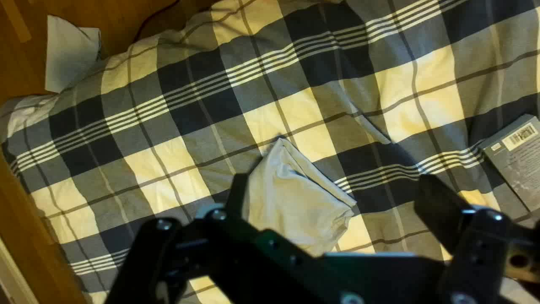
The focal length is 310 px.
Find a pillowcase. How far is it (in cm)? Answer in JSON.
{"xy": [303, 207], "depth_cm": 69.8}
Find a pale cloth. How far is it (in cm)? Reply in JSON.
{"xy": [70, 52], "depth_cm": 129.7}
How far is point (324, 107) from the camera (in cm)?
64.5
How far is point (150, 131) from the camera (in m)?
0.715
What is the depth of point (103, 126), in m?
0.731
